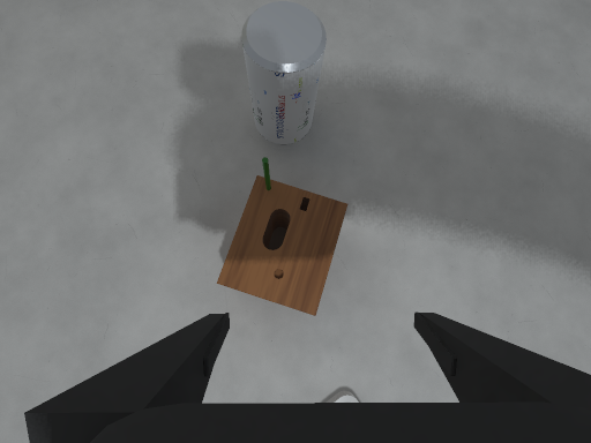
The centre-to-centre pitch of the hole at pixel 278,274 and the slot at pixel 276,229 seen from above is 0.04 m.
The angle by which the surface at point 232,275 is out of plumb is 90 deg.
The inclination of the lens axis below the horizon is 77 deg.
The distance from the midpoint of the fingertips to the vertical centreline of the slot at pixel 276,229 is 0.06 m.
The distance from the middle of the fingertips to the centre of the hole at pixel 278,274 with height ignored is 0.03 m.
